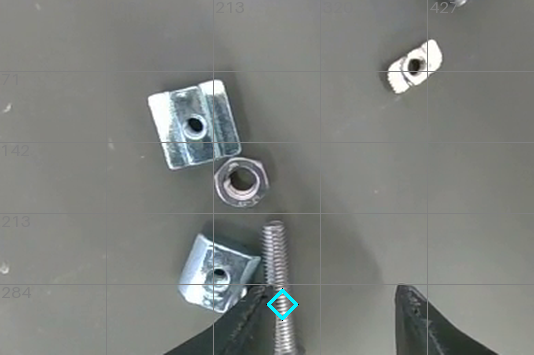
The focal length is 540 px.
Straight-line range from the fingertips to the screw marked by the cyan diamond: 18mm.
